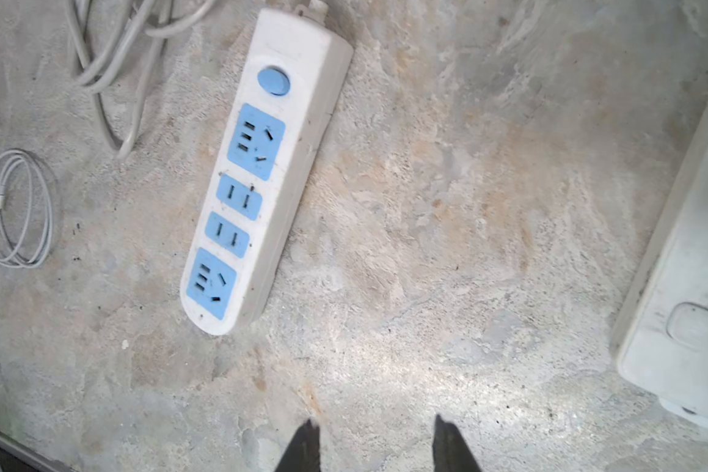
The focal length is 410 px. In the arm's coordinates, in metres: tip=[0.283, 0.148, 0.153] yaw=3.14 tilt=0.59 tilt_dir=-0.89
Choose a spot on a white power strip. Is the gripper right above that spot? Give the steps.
White power strip: at (297, 56)
Where the gripper would land: (483, 301)
Gap right in the picture ≈ -0.098 m
Gap up in the picture ≈ 0.127 m
Picture right, in the arm's axes = (cos(yaw), sin(yaw)) = (cos(3.14), sin(3.14)) = (-1.000, 0.002)
Picture up, in the arm's axes = (-sin(yaw), cos(yaw)) = (-0.002, -1.000)
Move = gap right · picture right + gap up · picture up = -0.098 · (-1.000, 0.002) + 0.127 · (-0.002, -1.000) = (0.098, -0.127) m
Goal = tip + move = (0.283, 0.148) + (0.098, -0.127) = (0.381, 0.021) m
Distance to move = √(0.098² + (-0.127)²) = 0.160 m
Lined up (within 0.02 m)? 0.160 ≥ 0.02, so no
